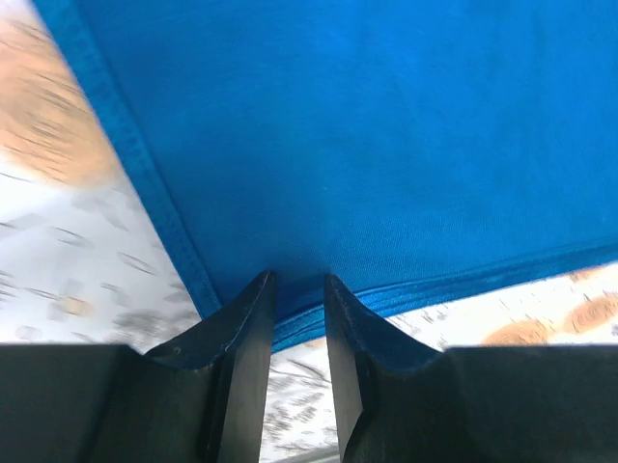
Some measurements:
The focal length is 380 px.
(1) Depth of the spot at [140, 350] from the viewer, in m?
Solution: 0.166 metres.
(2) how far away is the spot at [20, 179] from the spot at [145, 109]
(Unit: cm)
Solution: 4.8 centimetres.
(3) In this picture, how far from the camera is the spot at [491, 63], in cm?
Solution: 11.2 centimetres.
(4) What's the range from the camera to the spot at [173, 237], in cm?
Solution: 13.2 centimetres.
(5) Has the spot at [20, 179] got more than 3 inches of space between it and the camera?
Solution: Yes.
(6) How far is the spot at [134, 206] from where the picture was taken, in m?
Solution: 0.127 metres.
